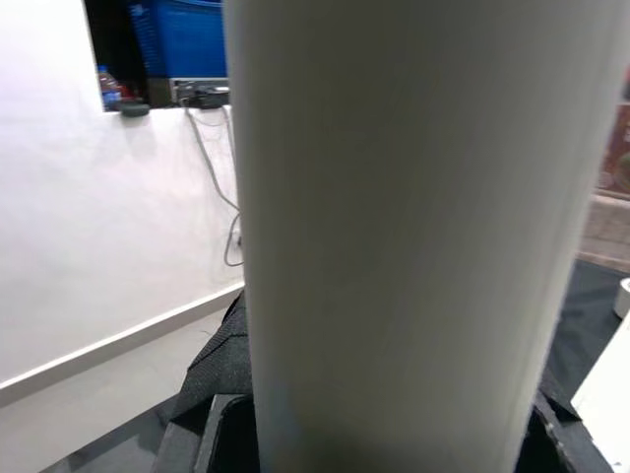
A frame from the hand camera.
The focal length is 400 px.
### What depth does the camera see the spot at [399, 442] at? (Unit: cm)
6.2 centimeters

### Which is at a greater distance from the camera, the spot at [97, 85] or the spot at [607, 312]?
The spot at [97, 85]

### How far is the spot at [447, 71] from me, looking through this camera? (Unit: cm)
4.6 centimeters

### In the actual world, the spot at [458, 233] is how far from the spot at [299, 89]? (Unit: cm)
2.7 centimeters

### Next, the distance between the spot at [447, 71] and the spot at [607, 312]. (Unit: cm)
50.2 centimeters

